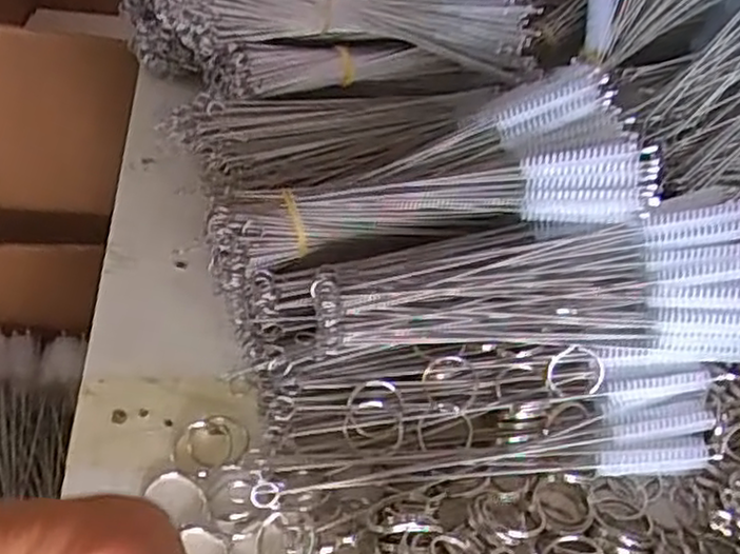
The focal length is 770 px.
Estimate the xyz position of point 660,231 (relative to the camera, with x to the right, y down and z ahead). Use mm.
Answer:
(128, -20, 341)

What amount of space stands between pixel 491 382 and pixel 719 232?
0.12 meters

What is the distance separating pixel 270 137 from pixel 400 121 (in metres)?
0.07

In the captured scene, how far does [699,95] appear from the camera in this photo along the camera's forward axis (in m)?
0.46

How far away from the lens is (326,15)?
1.497 feet

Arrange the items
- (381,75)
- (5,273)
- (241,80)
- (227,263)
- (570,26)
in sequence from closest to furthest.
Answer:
(227,263), (241,80), (381,75), (570,26), (5,273)

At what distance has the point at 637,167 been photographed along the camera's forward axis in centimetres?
33.5

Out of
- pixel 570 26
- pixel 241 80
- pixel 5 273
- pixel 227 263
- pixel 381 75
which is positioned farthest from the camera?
pixel 5 273

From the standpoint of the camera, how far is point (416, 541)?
0.909 ft

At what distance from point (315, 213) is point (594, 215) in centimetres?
12.8

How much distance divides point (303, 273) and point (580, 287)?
0.13 metres

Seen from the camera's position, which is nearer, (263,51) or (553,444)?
(553,444)

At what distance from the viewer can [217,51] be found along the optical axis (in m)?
0.43

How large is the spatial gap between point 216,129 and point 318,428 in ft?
0.61

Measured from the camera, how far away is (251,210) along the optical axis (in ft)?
1.20

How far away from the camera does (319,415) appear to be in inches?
12.78

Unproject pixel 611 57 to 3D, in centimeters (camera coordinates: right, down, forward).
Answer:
(15.8, -14.3, 50.2)

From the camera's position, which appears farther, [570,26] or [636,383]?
[570,26]

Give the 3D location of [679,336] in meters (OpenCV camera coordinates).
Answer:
(0.136, 0.026, 0.339)

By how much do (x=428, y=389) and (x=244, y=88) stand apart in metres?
0.21

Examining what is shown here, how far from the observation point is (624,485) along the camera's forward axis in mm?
334

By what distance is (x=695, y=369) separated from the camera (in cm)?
34.5

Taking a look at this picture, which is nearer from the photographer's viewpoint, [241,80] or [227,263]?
[227,263]
